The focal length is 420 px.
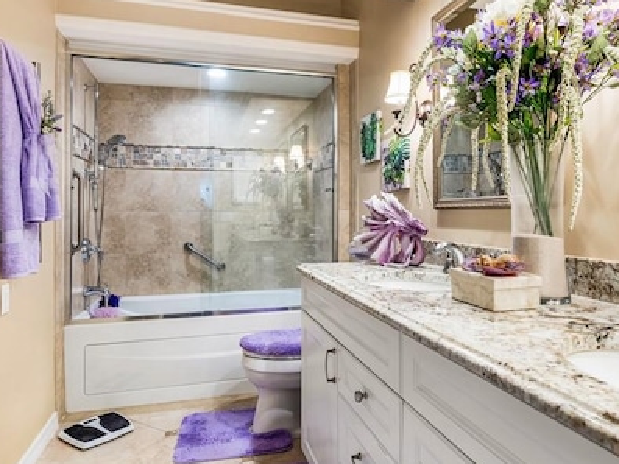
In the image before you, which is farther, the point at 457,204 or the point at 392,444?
the point at 457,204

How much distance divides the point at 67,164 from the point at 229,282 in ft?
4.69

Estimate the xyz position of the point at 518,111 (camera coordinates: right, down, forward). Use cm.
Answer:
(53, -31, 104)

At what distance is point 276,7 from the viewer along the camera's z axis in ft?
10.0

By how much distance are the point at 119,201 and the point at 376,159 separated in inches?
87.4

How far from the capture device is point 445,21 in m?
1.76

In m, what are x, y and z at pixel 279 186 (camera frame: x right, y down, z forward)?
(-0.24, -0.39, 3.53)

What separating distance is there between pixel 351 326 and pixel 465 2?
133 cm

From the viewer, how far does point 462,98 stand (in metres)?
1.10

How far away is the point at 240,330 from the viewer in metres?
2.79

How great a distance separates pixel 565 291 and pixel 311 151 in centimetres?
250

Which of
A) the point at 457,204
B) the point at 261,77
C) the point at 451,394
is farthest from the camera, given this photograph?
the point at 261,77

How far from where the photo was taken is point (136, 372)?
264 cm

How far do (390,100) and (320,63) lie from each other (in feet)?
3.49

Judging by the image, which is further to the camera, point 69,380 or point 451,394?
point 69,380

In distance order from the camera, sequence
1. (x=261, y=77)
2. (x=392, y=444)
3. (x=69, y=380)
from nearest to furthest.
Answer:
(x=392, y=444) → (x=69, y=380) → (x=261, y=77)

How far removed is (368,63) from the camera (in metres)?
2.61

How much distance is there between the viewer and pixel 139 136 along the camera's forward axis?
3.52 meters

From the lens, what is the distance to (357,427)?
4.09 ft

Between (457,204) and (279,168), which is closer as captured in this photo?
(457,204)

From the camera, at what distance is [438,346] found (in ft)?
2.47

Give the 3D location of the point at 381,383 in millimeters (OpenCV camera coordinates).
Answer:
(183, 381, 1075)

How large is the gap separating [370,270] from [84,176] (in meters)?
2.27
